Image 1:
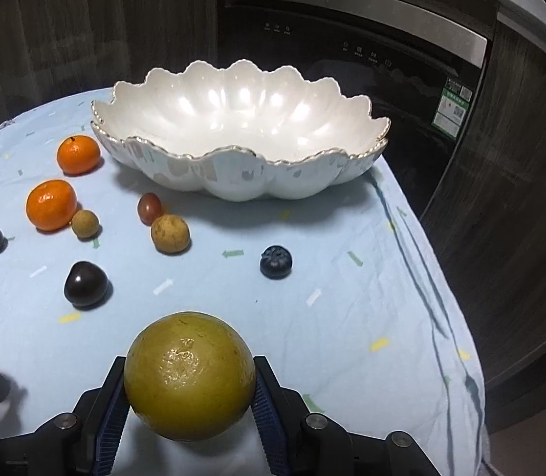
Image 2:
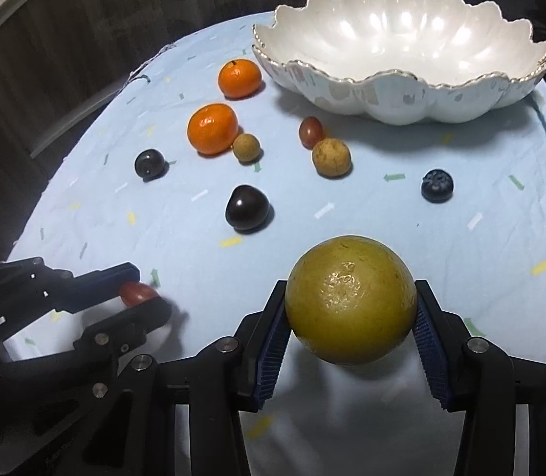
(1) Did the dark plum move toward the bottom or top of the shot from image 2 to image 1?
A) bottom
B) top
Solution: A) bottom
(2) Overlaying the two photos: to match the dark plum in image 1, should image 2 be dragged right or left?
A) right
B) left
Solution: B) left
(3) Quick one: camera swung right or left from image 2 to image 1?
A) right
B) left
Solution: A) right
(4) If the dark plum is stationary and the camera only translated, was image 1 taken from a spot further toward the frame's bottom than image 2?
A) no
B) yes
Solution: A) no
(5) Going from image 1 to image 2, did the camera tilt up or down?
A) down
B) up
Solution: A) down
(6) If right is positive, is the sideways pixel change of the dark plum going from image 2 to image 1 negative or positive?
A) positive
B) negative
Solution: B) negative
